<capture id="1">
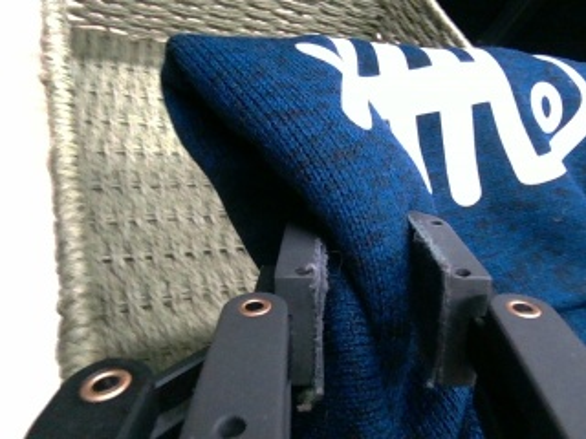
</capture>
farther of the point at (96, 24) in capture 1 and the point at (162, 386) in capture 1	The point at (96, 24) in capture 1.
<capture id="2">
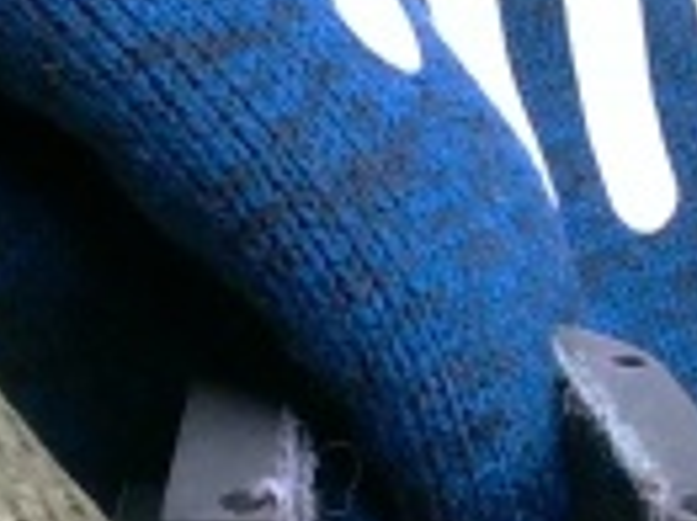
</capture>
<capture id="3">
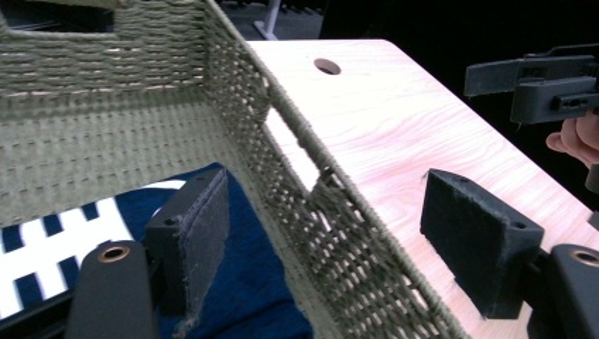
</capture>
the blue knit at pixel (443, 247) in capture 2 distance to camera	8.6 cm.
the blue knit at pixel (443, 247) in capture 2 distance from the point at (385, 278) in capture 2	0.6 cm.
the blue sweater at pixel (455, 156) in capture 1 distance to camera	13.7 cm.
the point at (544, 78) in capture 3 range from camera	24.0 cm.
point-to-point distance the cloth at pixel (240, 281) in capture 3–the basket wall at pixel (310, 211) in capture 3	7.2 cm.
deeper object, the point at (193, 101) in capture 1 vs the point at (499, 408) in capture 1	The point at (193, 101) in capture 1.
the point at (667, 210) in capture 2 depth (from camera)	15.1 cm.
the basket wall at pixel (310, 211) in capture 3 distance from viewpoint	23.7 cm.
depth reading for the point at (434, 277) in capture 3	31.3 cm.
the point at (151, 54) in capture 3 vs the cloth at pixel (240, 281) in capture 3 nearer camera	The cloth at pixel (240, 281) in capture 3.
